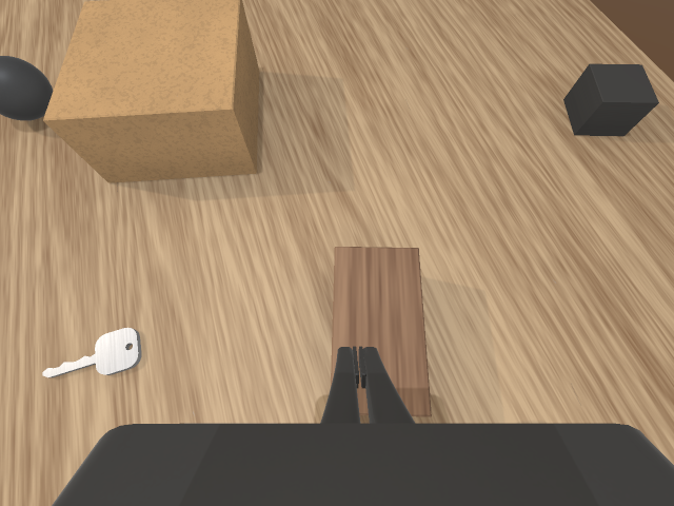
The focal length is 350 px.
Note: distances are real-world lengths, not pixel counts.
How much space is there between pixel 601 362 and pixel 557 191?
4.42 inches

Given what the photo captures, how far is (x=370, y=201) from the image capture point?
237 mm

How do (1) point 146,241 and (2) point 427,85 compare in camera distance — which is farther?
(2) point 427,85

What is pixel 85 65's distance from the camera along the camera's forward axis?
0.21 metres

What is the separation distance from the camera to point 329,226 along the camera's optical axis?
23.0cm

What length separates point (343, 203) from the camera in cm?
23.7

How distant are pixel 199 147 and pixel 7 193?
0.15 metres

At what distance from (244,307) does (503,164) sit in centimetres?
20.2

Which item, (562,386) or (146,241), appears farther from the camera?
(146,241)

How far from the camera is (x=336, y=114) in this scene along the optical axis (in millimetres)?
269

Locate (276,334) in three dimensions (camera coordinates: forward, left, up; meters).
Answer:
(0.202, 0.035, -0.047)

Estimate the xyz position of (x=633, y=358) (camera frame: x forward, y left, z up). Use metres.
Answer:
(0.195, -0.166, -0.059)

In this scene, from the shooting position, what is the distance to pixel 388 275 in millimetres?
175

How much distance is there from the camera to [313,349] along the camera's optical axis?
0.20 meters

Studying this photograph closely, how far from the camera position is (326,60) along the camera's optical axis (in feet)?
0.96

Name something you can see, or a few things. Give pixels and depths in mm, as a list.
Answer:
- box [159,90]: 198 mm
- block [383,317]: 166 mm
- ball [22,90]: 241 mm
- key [106,354]: 195 mm

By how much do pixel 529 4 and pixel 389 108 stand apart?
0.18 metres

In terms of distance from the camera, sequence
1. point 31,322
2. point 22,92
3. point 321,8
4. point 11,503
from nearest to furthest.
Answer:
point 11,503, point 31,322, point 22,92, point 321,8
